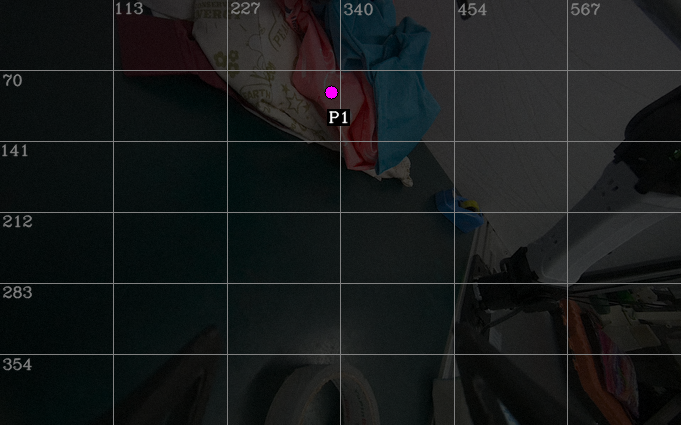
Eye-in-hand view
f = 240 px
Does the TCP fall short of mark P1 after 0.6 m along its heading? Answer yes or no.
no
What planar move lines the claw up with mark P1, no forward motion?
0.00 m to the left; 0.07 m up
